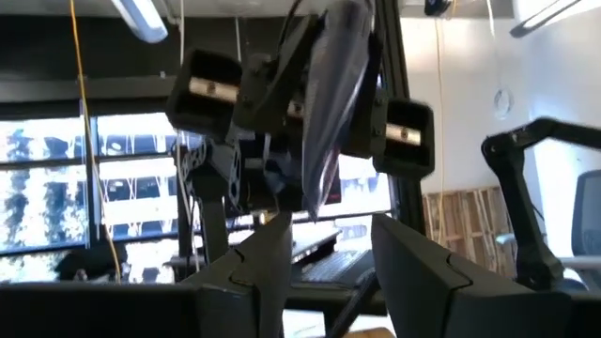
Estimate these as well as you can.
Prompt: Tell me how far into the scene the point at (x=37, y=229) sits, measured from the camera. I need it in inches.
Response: 110.9 in

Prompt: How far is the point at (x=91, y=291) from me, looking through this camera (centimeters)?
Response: 3.5 cm

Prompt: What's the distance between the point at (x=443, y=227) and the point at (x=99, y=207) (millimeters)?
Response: 3537 mm

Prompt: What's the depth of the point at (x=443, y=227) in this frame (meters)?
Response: 3.308 m

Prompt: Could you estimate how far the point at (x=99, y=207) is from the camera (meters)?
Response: 2.904 m

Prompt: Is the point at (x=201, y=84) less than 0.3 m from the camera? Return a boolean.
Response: true

